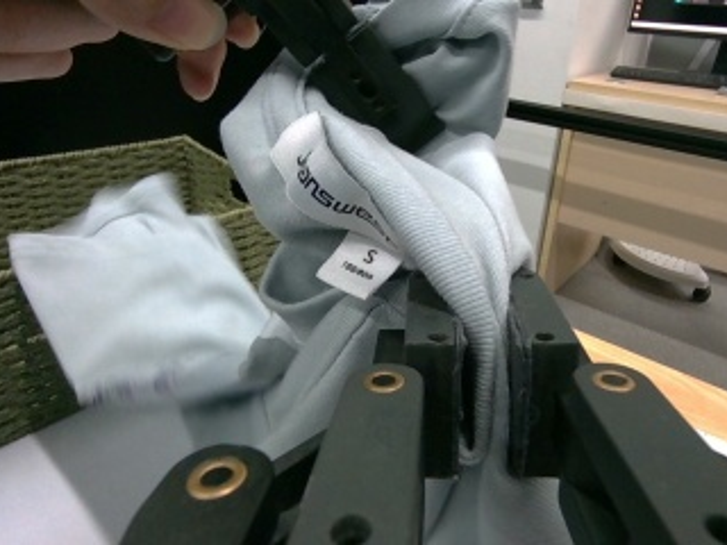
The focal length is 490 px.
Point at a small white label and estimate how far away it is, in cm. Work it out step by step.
Pixel: (360, 266)
Opposite edges: (346, 289), (372, 244)
Apparent size = sqrt((372 - 346)^2 + (289 - 244)^2) = 52 px
Physical size ≈ 1.4 cm
Depth = focal length * physical size / apparent size = 490 * 1.4 / 52 = 13.2 cm
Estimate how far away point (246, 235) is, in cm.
42.2
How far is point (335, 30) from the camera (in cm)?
14.0
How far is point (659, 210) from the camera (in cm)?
137.5
